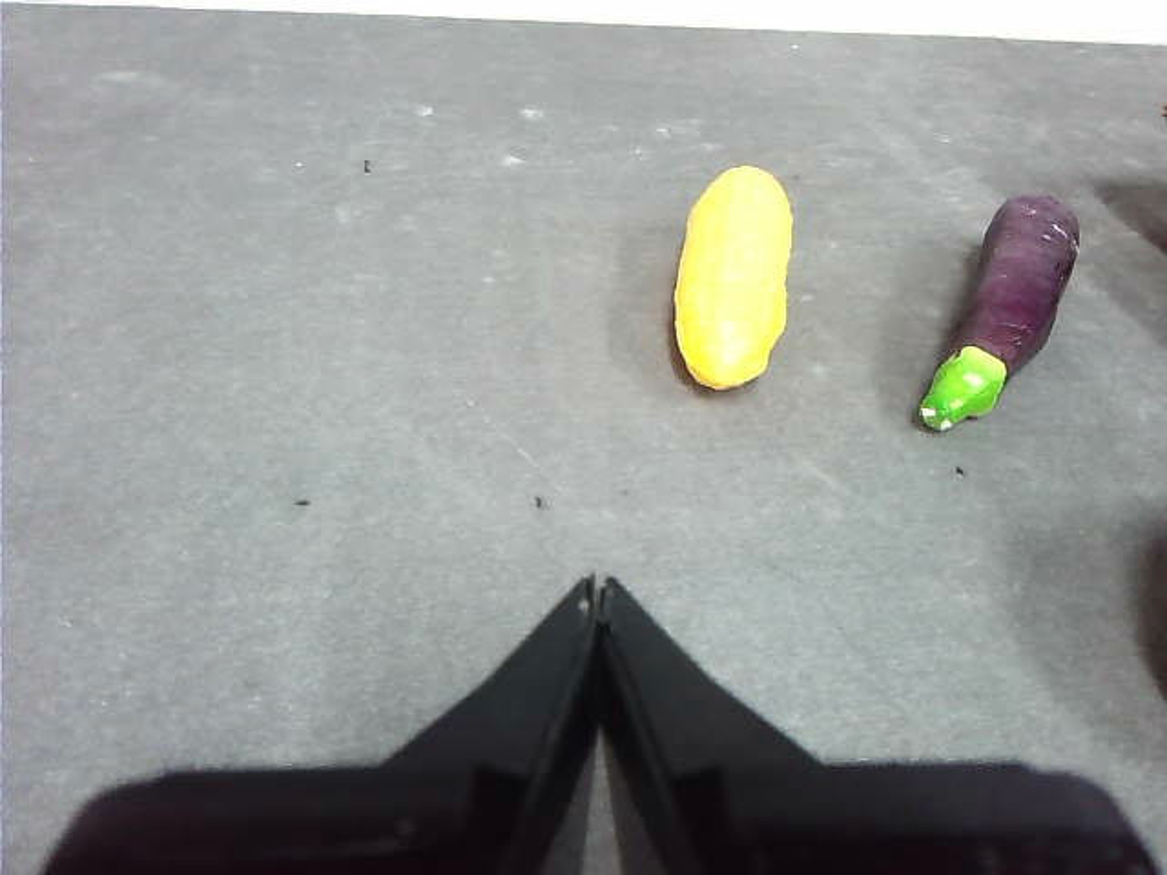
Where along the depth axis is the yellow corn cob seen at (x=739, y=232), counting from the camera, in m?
0.32
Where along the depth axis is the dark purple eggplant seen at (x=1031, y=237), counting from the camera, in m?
0.34
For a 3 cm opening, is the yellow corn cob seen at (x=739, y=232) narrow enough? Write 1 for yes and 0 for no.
0
